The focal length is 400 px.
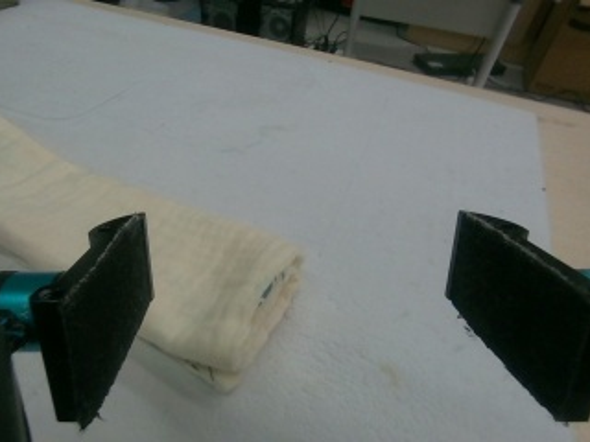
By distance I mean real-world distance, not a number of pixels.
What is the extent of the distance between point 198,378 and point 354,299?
0.277ft

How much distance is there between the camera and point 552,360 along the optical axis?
3.07 inches

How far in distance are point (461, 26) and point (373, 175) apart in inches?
67.87

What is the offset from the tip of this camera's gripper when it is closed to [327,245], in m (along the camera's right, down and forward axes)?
(0.019, 0.008, 0.114)

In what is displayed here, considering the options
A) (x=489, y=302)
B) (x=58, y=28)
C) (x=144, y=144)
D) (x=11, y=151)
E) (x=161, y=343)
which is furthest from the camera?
(x=58, y=28)

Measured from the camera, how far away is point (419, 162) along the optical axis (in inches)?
11.77

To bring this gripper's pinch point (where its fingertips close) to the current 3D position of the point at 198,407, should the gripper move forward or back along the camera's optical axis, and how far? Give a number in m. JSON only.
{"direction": "forward", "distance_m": 0.042}

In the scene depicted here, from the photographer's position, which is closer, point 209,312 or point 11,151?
point 209,312

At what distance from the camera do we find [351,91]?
0.374 meters

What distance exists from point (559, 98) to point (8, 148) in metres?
2.368

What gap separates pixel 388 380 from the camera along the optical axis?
175mm

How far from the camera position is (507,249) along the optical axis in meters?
0.089

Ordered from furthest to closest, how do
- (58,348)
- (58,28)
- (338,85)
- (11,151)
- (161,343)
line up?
(58,28), (338,85), (11,151), (161,343), (58,348)

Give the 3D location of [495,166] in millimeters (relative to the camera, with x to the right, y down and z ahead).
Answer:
(146, -40, 308)

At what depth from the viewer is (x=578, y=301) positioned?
2.82 inches

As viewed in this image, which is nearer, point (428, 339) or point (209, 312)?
point (209, 312)

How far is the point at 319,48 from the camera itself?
213.1cm

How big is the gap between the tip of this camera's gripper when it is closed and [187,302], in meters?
0.073

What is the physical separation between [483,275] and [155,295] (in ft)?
0.408

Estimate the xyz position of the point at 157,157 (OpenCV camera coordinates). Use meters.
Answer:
(-0.094, -0.044, 0.267)

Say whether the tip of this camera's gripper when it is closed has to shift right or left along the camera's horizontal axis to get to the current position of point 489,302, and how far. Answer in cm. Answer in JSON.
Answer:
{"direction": "right", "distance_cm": 4.5}

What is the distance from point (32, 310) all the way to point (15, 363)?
12.7 centimetres

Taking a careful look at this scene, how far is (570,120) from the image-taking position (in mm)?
425

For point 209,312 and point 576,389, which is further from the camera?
point 209,312

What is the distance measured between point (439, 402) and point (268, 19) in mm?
1747

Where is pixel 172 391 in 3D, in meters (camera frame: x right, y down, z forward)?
(-0.049, 0.069, 0.157)

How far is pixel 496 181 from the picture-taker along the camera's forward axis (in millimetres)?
294
